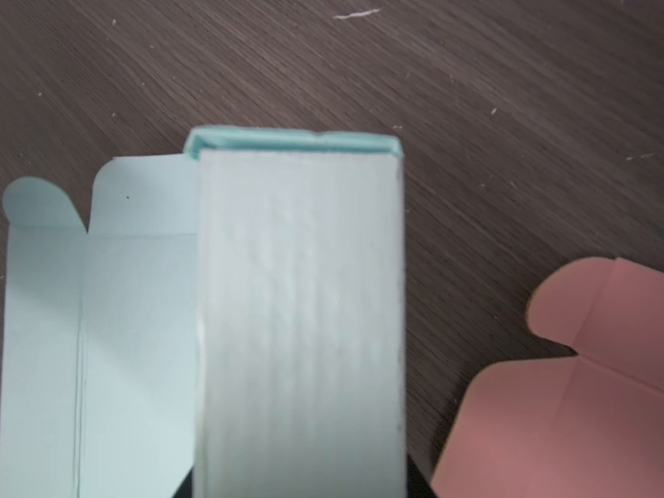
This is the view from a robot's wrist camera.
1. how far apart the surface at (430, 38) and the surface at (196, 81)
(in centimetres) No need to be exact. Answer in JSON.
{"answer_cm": 13}
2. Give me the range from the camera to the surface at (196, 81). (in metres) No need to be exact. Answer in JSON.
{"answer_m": 0.18}
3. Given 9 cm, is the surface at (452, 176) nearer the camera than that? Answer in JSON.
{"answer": false}
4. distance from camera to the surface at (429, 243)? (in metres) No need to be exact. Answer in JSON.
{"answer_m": 0.15}
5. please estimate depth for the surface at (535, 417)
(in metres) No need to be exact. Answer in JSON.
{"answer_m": 0.14}
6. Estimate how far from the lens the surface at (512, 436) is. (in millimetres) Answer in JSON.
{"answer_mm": 138}
